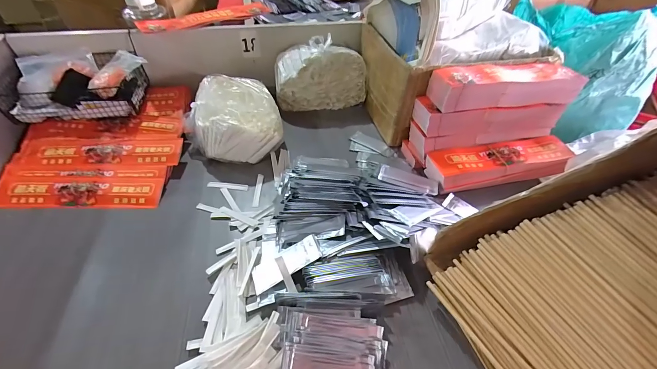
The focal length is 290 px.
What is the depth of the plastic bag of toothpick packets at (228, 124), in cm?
73.0
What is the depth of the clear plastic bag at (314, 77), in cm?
83.5
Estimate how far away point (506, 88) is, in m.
0.611
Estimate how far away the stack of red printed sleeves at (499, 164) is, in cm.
68.4
